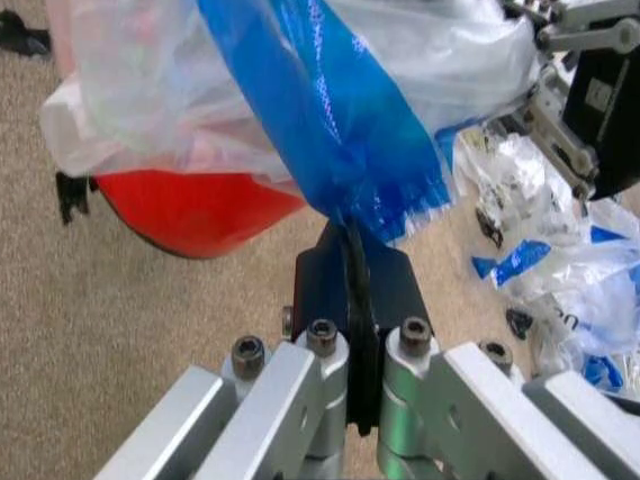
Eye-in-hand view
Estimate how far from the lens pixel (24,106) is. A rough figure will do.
From the lens, pixel (24,106) is about 14 inches away.
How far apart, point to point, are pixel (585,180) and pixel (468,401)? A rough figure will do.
The distance from pixel (585,180) to pixel (468,401) is 7 inches.
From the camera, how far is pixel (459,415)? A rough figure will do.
The distance from the camera to pixel (459,415) comes out to 3 inches.
